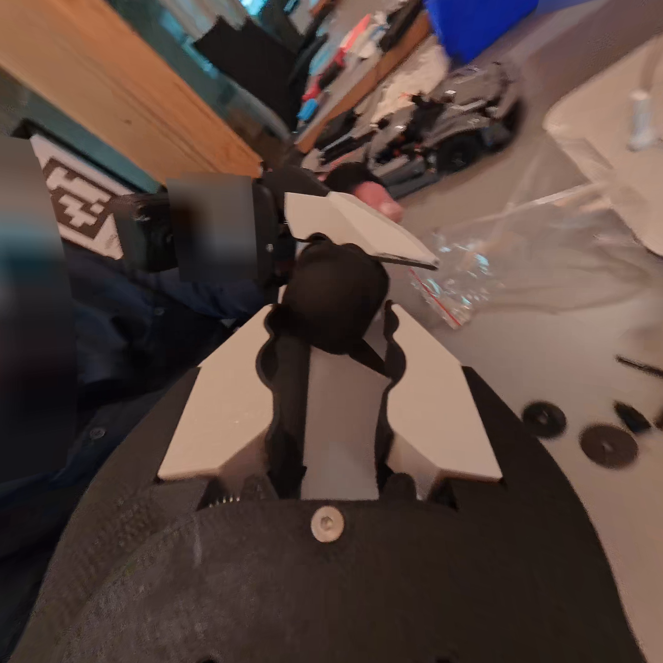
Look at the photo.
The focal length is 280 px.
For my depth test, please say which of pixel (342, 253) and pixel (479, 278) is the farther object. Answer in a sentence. Ranking pixel (342, 253) and pixel (479, 278) by depth, the farther comes out as pixel (479, 278).
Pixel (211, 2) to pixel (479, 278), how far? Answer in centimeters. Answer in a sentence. The real-world distance between pixel (211, 2) and pixel (479, 278) is approximately 576.8 centimeters.
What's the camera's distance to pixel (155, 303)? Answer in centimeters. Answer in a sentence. The distance between the lens and pixel (155, 303) is 41.5 centimeters.
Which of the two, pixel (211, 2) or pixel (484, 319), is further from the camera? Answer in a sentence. Checking pixel (211, 2) against pixel (484, 319), the farther from the camera turns out to be pixel (211, 2).
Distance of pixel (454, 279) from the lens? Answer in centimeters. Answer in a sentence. Pixel (454, 279) lies at roughly 28.1 centimeters from the camera.
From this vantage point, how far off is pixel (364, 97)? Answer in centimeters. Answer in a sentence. In this image, the depth of pixel (364, 97) is roughly 65.4 centimeters.
